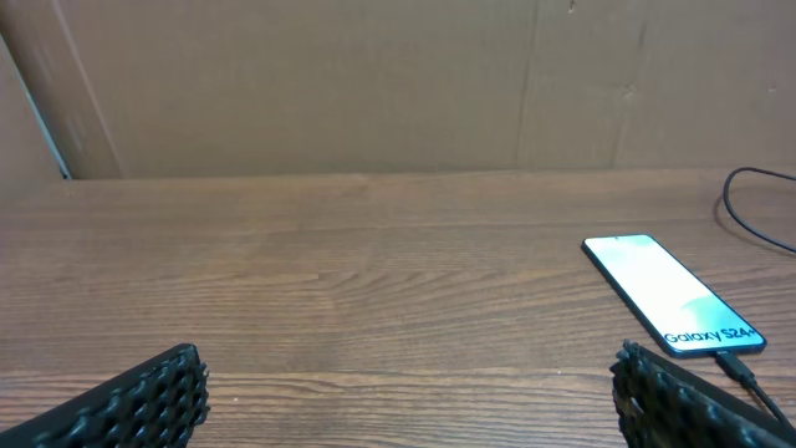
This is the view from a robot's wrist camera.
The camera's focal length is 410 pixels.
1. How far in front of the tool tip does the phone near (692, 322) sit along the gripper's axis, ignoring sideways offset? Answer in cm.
18.3
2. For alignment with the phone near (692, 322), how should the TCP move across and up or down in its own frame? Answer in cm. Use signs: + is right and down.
[23.5, 13.9]
